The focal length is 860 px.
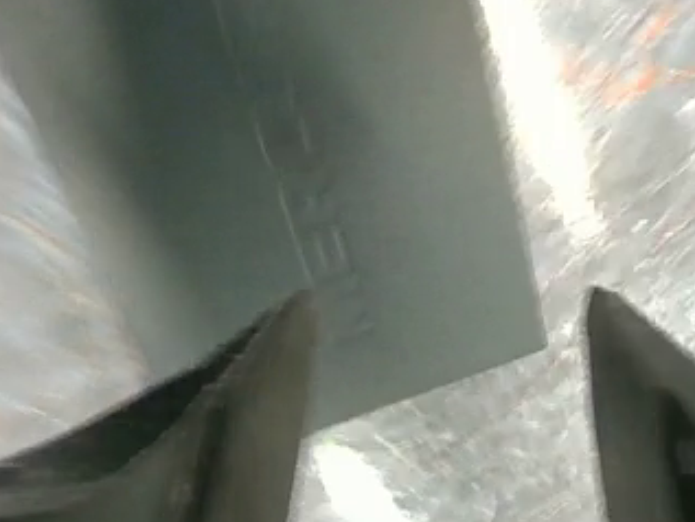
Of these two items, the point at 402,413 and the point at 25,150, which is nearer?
the point at 25,150

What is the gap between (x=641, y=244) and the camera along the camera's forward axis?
270mm

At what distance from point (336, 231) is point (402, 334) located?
3.7 centimetres

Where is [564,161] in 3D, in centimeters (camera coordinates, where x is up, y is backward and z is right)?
(3.0, -25.3, 6.5)

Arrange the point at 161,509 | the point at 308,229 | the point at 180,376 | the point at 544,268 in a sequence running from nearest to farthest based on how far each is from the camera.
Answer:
the point at 161,509 < the point at 180,376 < the point at 308,229 < the point at 544,268

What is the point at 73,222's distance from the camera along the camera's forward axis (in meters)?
0.23

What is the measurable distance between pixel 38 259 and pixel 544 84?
0.480ft

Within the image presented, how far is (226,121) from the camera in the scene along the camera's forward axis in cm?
20.8

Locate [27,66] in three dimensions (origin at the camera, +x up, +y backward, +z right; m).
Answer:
(0.045, -0.205, -0.073)

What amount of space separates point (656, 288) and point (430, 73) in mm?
121

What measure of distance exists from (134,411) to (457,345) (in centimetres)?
15.5

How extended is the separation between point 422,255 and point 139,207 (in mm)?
72

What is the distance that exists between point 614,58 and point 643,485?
0.17 metres

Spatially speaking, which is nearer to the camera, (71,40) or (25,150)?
(71,40)

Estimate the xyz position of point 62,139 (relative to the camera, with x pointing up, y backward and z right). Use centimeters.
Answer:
(3.0, -21.4, -6.8)

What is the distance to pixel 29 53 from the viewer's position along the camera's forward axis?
0.665 feet

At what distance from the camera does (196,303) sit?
0.23 m

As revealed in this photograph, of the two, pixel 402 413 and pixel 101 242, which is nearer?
pixel 101 242

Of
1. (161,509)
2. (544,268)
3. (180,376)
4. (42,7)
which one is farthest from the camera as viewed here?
(544,268)

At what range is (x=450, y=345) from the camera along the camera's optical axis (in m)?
0.24

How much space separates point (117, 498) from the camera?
70 mm

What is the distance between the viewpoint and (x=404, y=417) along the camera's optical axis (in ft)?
0.93

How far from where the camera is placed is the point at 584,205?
260mm
